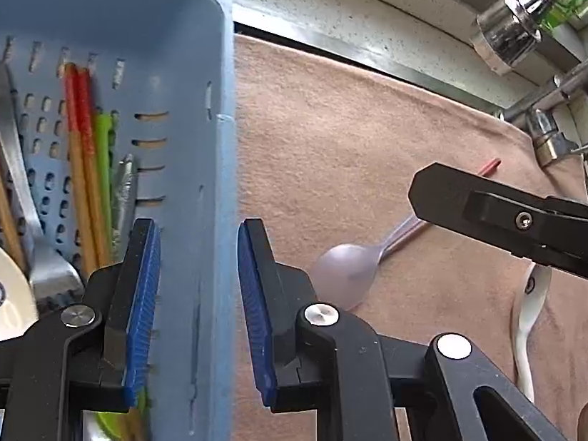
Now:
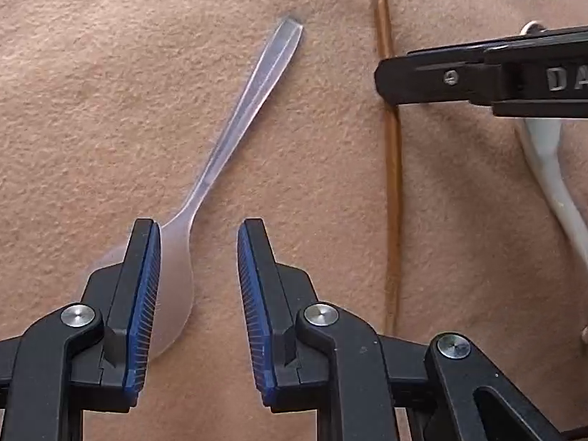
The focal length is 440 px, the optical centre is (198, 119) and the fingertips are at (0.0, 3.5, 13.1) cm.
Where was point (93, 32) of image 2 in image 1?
[361, 136]
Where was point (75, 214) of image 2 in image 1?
[329, 219]
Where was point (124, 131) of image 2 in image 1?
[362, 194]
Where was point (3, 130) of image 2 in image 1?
[309, 153]
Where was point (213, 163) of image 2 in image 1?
[392, 237]
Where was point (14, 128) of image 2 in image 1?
[314, 156]
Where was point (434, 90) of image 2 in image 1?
[495, 228]
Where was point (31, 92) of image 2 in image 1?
[327, 144]
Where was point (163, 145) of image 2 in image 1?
[375, 212]
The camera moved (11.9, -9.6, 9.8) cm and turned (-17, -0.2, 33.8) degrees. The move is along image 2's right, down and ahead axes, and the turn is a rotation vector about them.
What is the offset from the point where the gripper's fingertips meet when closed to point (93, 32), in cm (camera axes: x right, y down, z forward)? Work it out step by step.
In image 1: (361, 136)
Lens distortion: too large to triangulate
Estimated depth ≈ 17.0 cm
Right of the camera ≈ -4.2 cm
Down from the camera ≈ -3.5 cm
Offset = (right, down, depth) - fingertips = (-4.2, -3.5, 17.0) - (0.0, 3.5, 13.1) = (-4.2, -7.0, 3.9) cm
Between the fingers? no
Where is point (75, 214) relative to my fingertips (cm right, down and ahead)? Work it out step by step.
In image 1: (329, 219)
Lens distortion: too large to triangulate
Estimated depth ≈ 14.5 cm
Right of the camera ≈ -4.3 cm
Down from the camera ≈ 3.3 cm
Offset = (right, down, depth) - fingertips = (-4.3, 3.3, 14.5) - (0.0, 3.5, 13.1) = (-4.3, -0.2, 1.4) cm
Between the fingers? maybe
